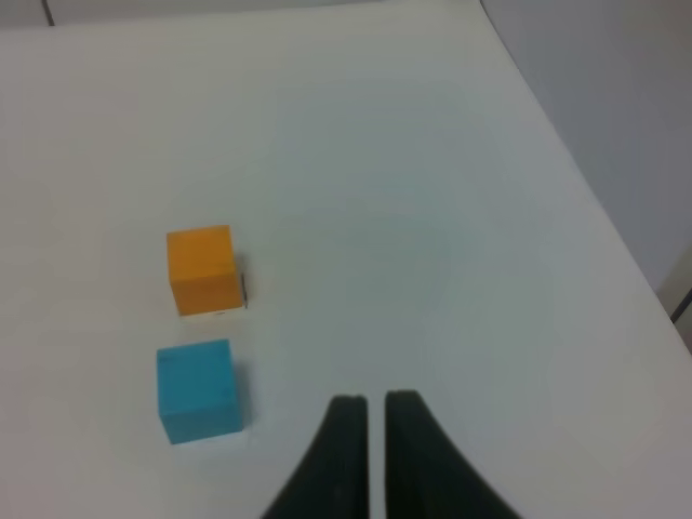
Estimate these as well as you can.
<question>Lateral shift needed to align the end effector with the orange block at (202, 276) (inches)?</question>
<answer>3.3 inches to the left, approximately.</answer>
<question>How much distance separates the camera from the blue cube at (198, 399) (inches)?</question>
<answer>The camera is 14.1 inches from the blue cube at (198, 399).</answer>
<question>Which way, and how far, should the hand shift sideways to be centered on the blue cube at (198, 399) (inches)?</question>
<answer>Around 3.0 inches to the left.</answer>
